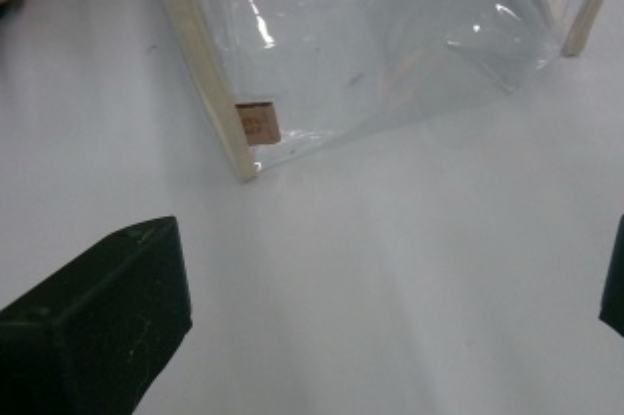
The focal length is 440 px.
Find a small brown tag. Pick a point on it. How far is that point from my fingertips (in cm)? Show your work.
Where the fingertips would meet: at (398, 273), depth ≈ 11.2 cm
Small brown tag: at (253, 123), depth ≈ 21.6 cm
Forward = object depth − fingertip depth = 21.6 − 11.2 = 10.4 cm
Right of the fingertips ≈ -6.3 cm
Down from the fingertips ≈ -6.7 cm
Total distance = √(forward² + right² + down²) = √(10.4² + (-6.3)² + (-6.7)²) = 13.9 cm
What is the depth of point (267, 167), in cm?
25.7
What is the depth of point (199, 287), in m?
0.235
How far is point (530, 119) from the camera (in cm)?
26.3
